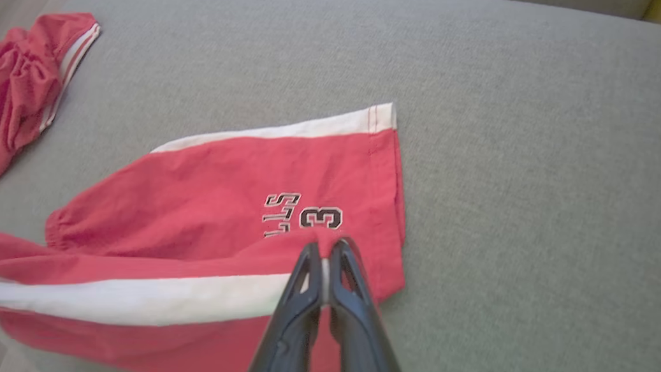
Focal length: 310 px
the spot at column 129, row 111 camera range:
13 inches.
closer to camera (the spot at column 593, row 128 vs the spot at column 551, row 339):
The spot at column 551, row 339.
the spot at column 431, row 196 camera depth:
9 inches.
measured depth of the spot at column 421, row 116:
10 inches.
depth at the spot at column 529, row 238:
8 inches.
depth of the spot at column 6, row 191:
14 inches.
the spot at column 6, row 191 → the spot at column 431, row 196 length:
19 inches.
